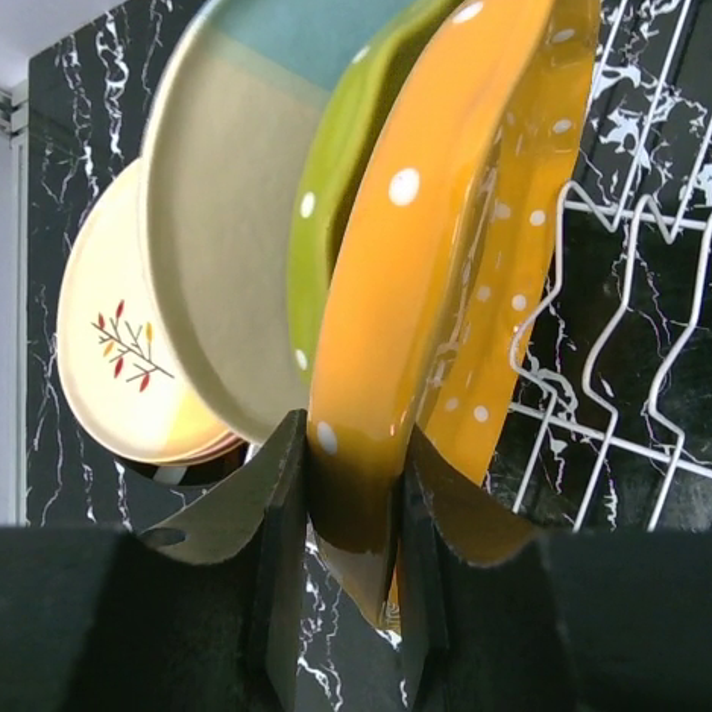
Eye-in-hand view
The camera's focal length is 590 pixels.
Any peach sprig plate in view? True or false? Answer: True
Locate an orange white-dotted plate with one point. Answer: <453, 257>
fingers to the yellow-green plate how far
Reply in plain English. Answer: 71 millimeters, roughly.
